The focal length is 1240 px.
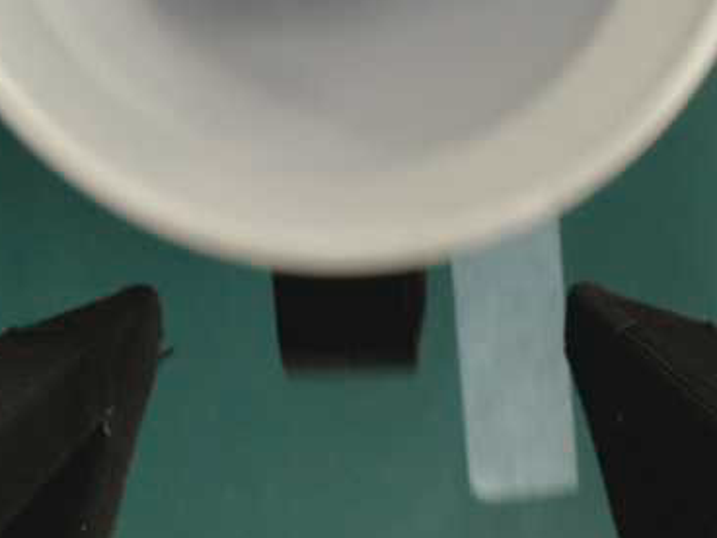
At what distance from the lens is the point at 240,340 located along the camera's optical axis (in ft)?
0.68

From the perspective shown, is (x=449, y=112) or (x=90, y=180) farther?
(x=449, y=112)

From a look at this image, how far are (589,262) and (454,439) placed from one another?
3.7 cm

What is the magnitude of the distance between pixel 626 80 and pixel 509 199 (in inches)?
0.67

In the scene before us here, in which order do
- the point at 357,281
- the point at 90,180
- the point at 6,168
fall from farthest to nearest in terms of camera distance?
the point at 6,168 → the point at 357,281 → the point at 90,180

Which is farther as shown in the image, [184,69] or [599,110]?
[184,69]

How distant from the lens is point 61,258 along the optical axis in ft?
0.68

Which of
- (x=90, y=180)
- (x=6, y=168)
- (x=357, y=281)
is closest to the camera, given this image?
(x=90, y=180)

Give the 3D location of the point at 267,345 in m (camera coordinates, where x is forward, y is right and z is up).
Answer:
(0.207, -0.015, -0.013)

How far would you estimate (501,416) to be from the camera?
205mm

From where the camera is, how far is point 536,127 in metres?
0.13

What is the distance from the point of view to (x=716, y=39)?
11.5 centimetres

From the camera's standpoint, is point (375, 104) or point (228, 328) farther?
point (228, 328)

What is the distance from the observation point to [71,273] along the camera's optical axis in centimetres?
20.7

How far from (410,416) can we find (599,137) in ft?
0.31

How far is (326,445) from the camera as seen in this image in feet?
0.68

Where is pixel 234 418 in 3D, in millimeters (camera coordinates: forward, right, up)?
(209, -21, -25)

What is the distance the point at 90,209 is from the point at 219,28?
0.06 m

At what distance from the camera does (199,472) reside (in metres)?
0.21

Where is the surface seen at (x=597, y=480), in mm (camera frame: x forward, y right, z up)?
(206, 40, -35)

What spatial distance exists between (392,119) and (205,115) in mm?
22

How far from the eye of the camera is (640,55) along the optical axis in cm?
12.3

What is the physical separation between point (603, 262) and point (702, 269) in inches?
0.63
